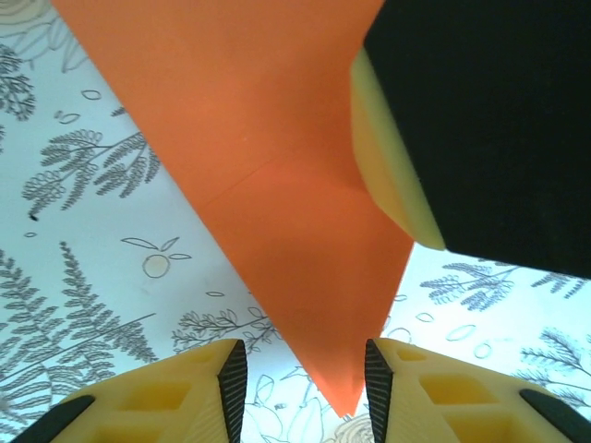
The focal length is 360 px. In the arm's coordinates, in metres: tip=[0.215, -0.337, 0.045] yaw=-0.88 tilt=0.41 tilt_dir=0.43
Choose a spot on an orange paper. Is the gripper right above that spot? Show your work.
Orange paper: pixel (233, 87)
Spot straight below the gripper: (295, 317)
Offset right in the picture ≈ -0.018 m
Offset up in the picture ≈ 0.077 m
Picture right, in the arm's axes = (cos(yaw), sin(yaw)) = (cos(-0.88), sin(-0.88)) = (0.637, -0.771)
Picture up, in the arm's axes = (-sin(yaw), cos(yaw)) = (0.771, 0.637)
Move = offset right × picture right + offset up × picture up = -0.018 × (0.637, -0.771) + 0.077 × (0.771, 0.637) = (0.048, 0.063) m
New position = tip + move = (0.215, -0.337) + (0.048, 0.063) = (0.263, -0.274) m
Distance to move = √(0.048² + 0.063²) = 0.079 m
Lined up (within 0.02 m)? 0.079 ≥ 0.02, so no
